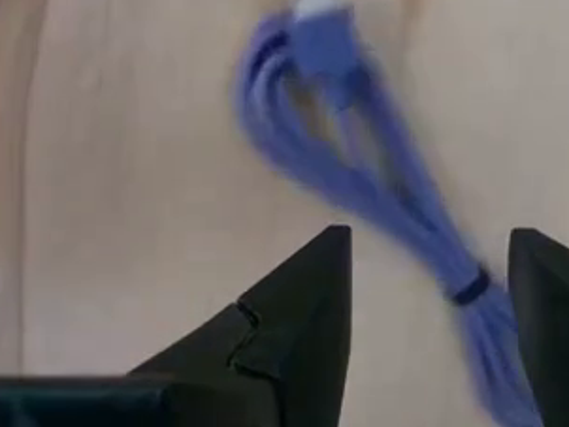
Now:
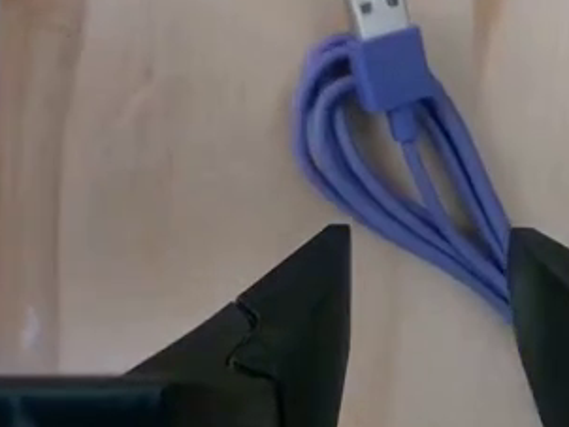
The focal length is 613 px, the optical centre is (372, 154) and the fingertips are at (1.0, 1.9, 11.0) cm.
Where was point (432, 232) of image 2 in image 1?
[367, 194]
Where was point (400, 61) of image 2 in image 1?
[335, 38]
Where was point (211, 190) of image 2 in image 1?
[166, 156]
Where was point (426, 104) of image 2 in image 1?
[360, 78]
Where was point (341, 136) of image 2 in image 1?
[282, 105]
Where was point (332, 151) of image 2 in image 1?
[275, 120]
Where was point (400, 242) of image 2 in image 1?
[343, 207]
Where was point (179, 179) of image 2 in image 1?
[136, 146]
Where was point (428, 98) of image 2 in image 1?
[361, 73]
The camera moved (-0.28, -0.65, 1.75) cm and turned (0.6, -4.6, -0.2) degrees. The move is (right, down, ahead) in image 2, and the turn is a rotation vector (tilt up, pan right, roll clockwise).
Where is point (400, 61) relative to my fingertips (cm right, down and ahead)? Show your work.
Same point in image 1: (335, 38)
Lens distortion: small
With the camera's turn undone = (335, 38) rotated by (-0.6, 4.6, 0.2) degrees = (385, 45)
Shift in y = 45 - 61 = -16 px
Pixels from centre = 45 - 154 = -109 px
Depth = (focal length * move down - pixels from centre * move ahead) / shift = (613 * (-0.65) - (-109) * 1.75) / (-16) = (-398.45 - (-190.75)) / (-16) = -207.7 / (-16) = 13.0 cm
Right of the camera = (x - centre x) * depth / focal length = (400 - 372) * 13.0 / 613 = 0.6 cm
Down from the camera = (y - centre y) * depth / focal length = (61 - 154) * 13.0 / 613 = -2.0 cm
Offset = (right, down, depth) - fingertips = (0.6, -2.0, 13.0) - (1.0, 1.9, 11.0) = (-0.4, -3.9, 2.0) cm
Would closing now pinch that exact spot? no
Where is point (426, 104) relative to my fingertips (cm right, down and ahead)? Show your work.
Same point in image 1: (360, 78)
Lens distortion: small
With the camera's turn undone = (360, 78) rotated by (-0.6, 4.6, 0.2) degrees = (410, 84)
Shift in y = 84 - 104 = -20 px
Pixels from centre = 84 - 154 = -70 px
Depth = (focal length * move down - pixels from centre * move ahead) / shift = (613 * (-0.65) - (-70) * 1.75) / (-20) = (-398.45 - (-122.5)) / (-20) = -275.95 / (-20) = 13.8 cm
Right of the camera = (x - centre x) * depth / focal length = (426 - 372) * 13.8 / 613 = 1.2 cm
Down from the camera = (y - centre y) * depth / focal length = (104 - 154) * 13.8 / 613 = -1.1 cm
Offset = (right, down, depth) - fingertips = (1.2, -1.1, 13.8) - (1.0, 1.9, 11.0) = (0.2, -3.0, 2.8) cm
Would closing now pinch that exact spot? no
